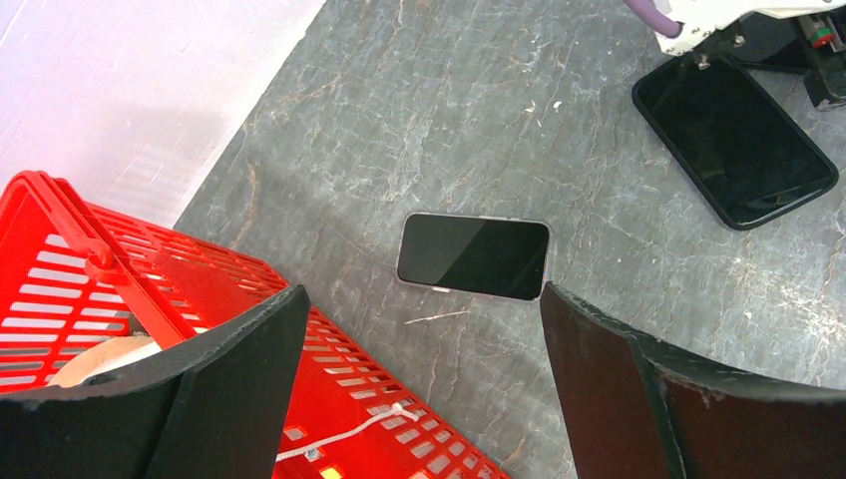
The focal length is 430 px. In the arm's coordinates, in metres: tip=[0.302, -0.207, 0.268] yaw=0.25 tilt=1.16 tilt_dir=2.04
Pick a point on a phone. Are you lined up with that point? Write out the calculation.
Phone: pixel (477, 254)
Spot straight below the gripper: (556, 322)
Offset right in the image ≈ -0.067 m
Offset up in the image ≈ 0.065 m
Image right, in the arm's axes = (cos(yaw), sin(yaw)) = (cos(0.25), sin(0.25)) = (0.969, 0.247)
Image up, in the arm's axes = (-sin(yaw), cos(yaw)) = (-0.247, 0.969)
Move = offset right × image right + offset up × image up = -0.067 × (0.969, 0.247) + 0.065 × (-0.247, 0.969) = (-0.081, 0.046) m
New position = tip + move = (0.302, -0.207) + (-0.081, 0.046) = (0.221, -0.161) m
Length of the move = √((-0.081)² + 0.046²) = 0.093 m
Lined up (within 0.02 m)? 0.093 ≥ 0.02, so no
